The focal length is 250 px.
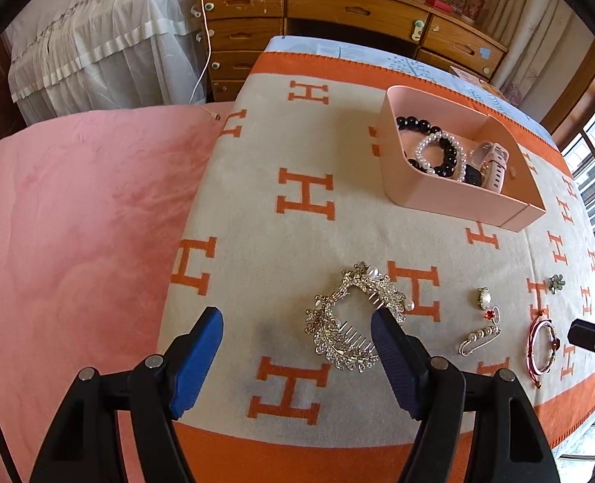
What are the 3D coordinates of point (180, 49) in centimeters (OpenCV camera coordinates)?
(-47.7, -79.7, 73.5)

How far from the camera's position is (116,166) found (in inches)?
14.39

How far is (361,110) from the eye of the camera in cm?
25.3

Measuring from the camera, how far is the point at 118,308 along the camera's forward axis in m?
0.275

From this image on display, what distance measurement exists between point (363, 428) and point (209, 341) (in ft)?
0.414

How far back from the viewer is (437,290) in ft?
0.576

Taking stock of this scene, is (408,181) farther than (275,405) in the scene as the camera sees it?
Yes

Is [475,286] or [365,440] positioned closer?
[365,440]

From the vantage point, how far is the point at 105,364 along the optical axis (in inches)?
9.43

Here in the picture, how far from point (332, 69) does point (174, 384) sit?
1.217ft

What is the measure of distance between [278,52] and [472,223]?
348 millimetres

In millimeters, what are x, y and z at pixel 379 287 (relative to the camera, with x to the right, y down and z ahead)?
(58, 33, 172)

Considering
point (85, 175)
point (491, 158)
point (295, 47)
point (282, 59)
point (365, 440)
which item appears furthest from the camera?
point (85, 175)

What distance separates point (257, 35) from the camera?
723 mm

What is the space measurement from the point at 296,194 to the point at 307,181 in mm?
16

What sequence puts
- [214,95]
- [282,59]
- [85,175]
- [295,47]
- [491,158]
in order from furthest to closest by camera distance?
[214,95]
[85,175]
[295,47]
[282,59]
[491,158]

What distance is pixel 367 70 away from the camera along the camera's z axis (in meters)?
0.296

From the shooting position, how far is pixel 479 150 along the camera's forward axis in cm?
20.7

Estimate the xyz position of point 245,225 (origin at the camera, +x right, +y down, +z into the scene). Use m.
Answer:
(-0.040, -0.012, 0.189)

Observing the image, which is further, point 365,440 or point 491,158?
point 491,158

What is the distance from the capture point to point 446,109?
223mm

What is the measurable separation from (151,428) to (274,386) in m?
0.116

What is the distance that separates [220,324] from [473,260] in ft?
0.691
